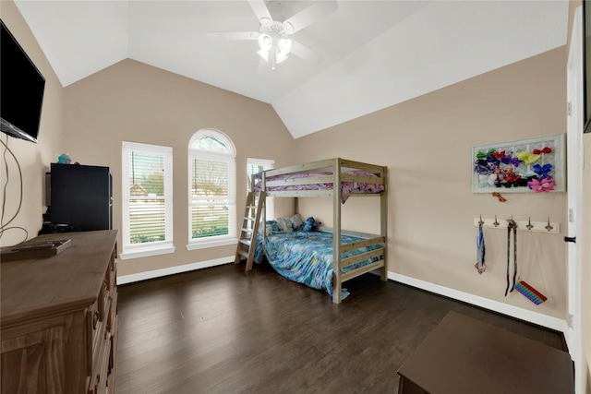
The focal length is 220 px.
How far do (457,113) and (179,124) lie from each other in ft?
12.7

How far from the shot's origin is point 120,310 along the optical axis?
8.02ft

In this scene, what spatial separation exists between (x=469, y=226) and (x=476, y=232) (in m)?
0.09

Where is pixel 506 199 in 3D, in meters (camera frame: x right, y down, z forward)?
(2.22, 0.03, 2.37)

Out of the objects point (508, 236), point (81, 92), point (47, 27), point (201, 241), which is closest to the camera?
point (47, 27)

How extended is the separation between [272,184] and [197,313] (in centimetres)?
209

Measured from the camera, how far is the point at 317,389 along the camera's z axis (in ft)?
4.88

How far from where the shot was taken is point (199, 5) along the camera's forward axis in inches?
86.3

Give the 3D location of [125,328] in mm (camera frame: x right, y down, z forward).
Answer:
(-1604, 1243, 2117)

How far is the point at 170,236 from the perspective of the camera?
138 inches

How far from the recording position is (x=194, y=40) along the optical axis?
272cm

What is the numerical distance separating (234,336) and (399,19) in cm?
358

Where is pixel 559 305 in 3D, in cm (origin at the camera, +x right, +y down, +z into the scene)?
(244, 101, 208)

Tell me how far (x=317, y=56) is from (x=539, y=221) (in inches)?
109

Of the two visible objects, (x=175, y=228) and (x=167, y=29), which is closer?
(x=167, y=29)

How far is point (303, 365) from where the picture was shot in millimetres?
1688

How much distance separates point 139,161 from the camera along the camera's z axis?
332 centimetres

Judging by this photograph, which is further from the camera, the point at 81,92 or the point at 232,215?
the point at 232,215

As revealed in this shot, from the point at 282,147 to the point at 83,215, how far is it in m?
3.51

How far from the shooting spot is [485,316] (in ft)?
7.72

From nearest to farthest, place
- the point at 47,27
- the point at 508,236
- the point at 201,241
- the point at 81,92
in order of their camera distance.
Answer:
the point at 47,27 → the point at 508,236 → the point at 81,92 → the point at 201,241

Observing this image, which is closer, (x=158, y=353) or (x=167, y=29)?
(x=158, y=353)

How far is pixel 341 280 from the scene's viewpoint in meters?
2.68
